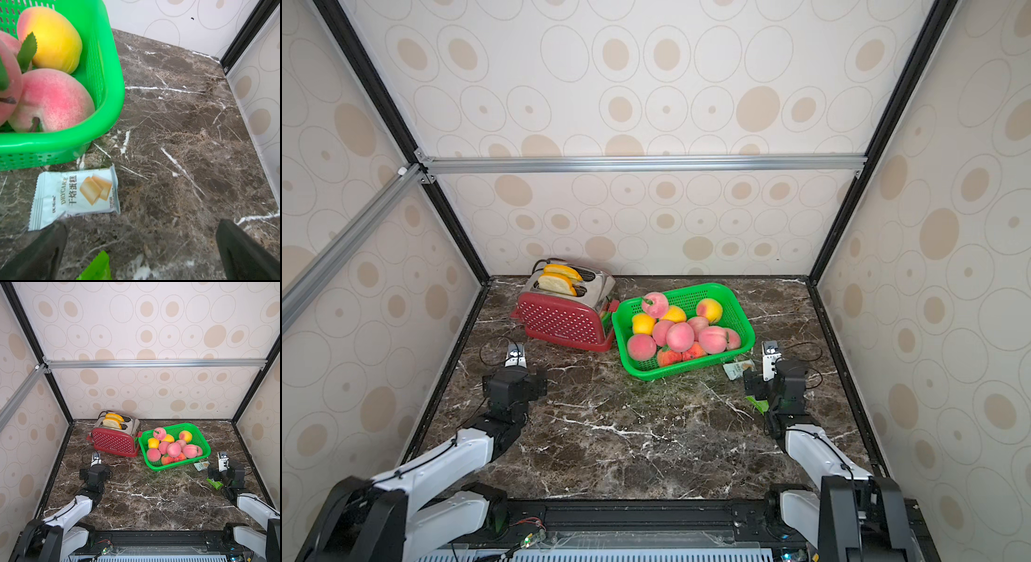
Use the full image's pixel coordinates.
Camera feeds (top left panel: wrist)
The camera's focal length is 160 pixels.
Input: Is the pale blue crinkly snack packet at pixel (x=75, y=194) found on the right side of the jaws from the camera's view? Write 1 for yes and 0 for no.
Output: 0
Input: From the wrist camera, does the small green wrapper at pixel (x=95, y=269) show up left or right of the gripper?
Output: Left.
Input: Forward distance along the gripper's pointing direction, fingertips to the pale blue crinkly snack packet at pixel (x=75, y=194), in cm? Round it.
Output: About 6 centimeters.
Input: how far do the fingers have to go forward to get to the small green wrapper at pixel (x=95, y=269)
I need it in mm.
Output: About 14 millimeters.
